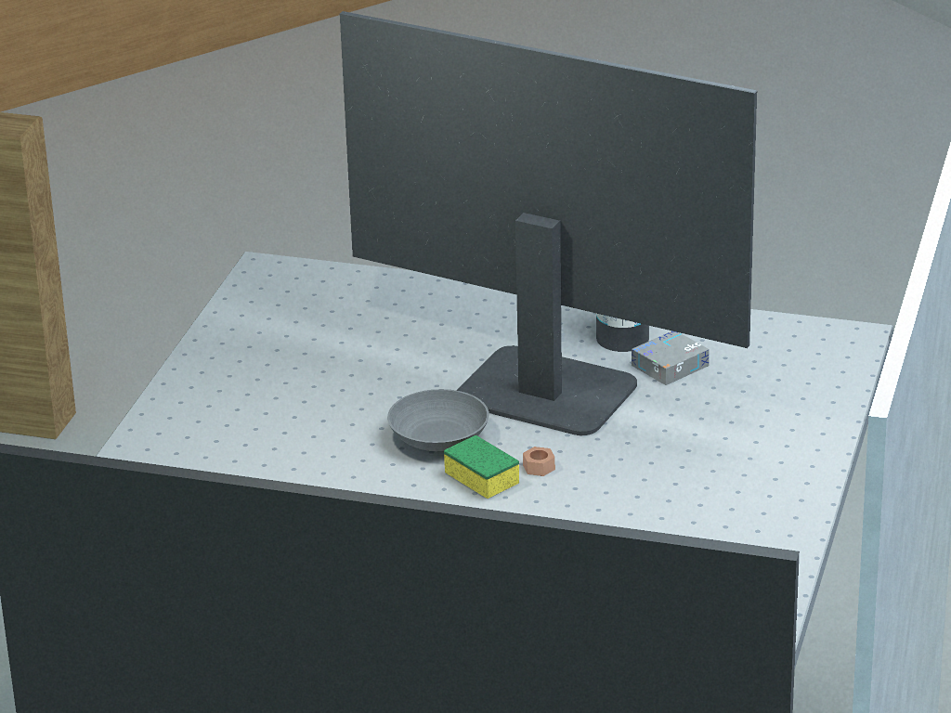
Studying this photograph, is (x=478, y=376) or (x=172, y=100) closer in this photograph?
(x=478, y=376)

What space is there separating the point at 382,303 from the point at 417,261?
25.0cm

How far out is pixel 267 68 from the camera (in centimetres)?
697.2

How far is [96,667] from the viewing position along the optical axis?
140.91 inches

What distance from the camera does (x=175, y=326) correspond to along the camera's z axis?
586.3 centimetres

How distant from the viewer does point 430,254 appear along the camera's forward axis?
3.882m

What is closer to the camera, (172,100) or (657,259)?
(657,259)

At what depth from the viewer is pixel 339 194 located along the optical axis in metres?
6.367

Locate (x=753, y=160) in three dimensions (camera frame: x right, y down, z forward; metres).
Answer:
(0.355, -0.251, 3.564)

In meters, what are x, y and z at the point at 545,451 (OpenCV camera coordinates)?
(0.094, 0.127, 3.735)

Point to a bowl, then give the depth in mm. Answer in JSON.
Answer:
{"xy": [437, 419], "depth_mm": 3841}

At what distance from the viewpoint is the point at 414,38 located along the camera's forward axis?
3722 millimetres

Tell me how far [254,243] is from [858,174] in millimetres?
1394

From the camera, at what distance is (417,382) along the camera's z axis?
3.936 meters

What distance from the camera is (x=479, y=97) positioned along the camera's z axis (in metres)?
3.717

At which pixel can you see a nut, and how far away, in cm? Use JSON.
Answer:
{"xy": [539, 461], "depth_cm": 371.3}

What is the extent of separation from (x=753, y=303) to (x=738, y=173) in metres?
2.324

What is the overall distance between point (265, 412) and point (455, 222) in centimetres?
37.5
